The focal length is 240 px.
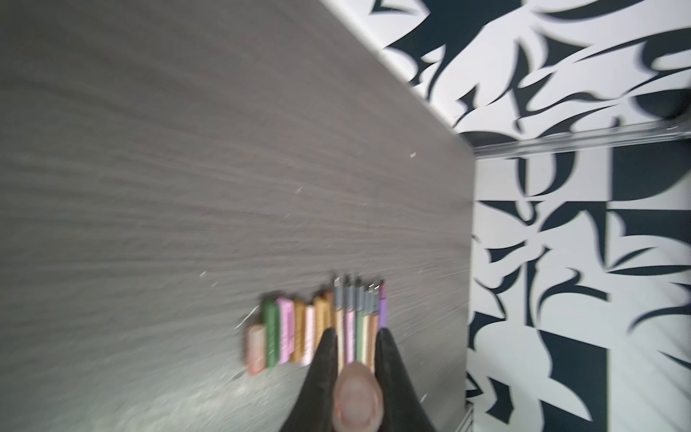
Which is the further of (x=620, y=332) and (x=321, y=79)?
(x=620, y=332)

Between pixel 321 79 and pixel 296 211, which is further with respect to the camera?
pixel 321 79

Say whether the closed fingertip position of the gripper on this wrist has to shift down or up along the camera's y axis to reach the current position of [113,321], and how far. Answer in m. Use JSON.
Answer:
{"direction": "down", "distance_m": 0.020}

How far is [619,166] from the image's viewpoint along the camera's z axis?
1.967 ft

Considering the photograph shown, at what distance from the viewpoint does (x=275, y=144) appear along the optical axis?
0.244 m

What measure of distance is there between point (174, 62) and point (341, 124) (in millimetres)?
179

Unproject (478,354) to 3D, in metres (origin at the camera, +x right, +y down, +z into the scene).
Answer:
(0.383, 0.429, 0.746)

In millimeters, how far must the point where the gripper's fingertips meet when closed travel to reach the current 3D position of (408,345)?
417

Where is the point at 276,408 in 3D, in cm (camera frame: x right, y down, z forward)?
(-8.1, 19.4, 24.7)

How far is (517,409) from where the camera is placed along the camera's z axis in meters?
0.668

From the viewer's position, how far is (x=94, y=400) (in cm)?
15.3

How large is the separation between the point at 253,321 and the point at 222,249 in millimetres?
73

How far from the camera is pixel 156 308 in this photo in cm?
17.5

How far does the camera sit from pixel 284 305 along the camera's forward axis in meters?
0.241

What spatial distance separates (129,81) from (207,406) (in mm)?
239

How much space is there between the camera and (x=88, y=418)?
0.151 metres

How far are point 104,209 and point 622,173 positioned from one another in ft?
3.068

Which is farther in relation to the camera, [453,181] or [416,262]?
[453,181]

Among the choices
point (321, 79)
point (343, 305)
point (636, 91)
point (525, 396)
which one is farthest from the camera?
point (525, 396)

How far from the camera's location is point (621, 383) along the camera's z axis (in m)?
0.551

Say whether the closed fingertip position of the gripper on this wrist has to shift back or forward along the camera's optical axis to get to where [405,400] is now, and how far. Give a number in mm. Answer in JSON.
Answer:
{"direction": "back", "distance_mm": 35}

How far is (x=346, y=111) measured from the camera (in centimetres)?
32.3

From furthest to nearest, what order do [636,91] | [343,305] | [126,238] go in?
[636,91]
[343,305]
[126,238]

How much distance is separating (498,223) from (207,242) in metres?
0.799

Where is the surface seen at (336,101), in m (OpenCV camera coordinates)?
(-0.023, -0.125, 0.309)

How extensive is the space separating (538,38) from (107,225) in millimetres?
556

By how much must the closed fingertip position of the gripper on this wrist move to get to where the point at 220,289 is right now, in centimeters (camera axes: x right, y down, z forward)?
(-11.4, 1.6, 11.3)
